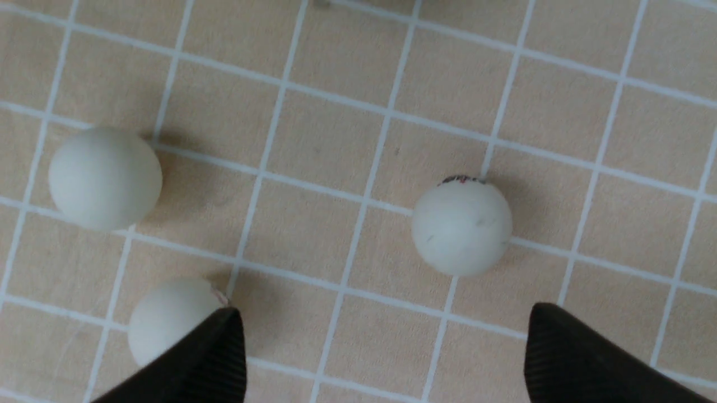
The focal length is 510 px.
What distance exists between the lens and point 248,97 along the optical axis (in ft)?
0.738

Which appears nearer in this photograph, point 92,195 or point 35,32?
point 92,195

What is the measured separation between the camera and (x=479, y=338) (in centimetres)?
22.8

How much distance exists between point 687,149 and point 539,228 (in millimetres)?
75

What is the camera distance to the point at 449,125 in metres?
0.227

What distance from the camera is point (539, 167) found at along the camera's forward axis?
8.96 inches

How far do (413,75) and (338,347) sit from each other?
12.6 cm

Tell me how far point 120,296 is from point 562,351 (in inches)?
7.65

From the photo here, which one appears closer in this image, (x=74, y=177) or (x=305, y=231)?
(x=74, y=177)

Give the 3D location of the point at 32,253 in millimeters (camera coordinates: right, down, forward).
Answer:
(-148, 19, 224)

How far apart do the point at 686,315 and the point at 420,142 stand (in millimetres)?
143

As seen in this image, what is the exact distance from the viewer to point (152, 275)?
0.225m

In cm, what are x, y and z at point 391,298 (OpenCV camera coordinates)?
(1.0, 3.9, 22.8)

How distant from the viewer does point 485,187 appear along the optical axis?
19.6 cm

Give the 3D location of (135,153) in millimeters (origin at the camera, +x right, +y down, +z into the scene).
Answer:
(-90, -22, 196)

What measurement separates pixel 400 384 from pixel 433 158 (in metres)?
0.103

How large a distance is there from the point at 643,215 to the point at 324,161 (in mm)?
145

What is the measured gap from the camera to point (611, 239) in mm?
229

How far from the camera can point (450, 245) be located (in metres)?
0.190

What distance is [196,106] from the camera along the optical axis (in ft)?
0.737
